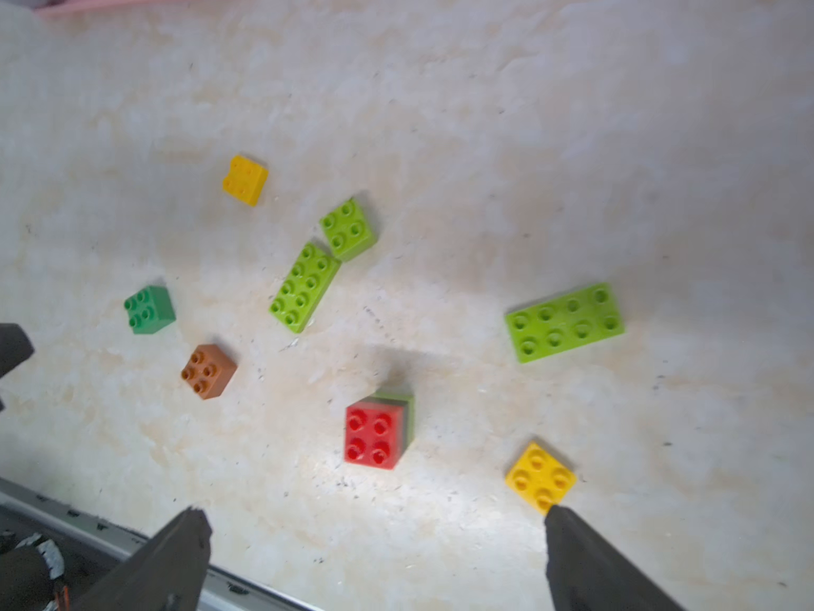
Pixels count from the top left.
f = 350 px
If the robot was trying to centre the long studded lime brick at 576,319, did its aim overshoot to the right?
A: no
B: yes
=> A
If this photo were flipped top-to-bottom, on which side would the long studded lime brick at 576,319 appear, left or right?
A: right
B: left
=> A
